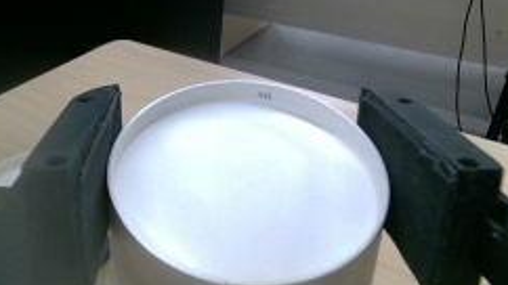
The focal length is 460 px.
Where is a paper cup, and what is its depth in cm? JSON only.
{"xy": [246, 174], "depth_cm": 8.6}
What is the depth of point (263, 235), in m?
0.075
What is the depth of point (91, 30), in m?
1.304
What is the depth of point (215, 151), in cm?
9.1
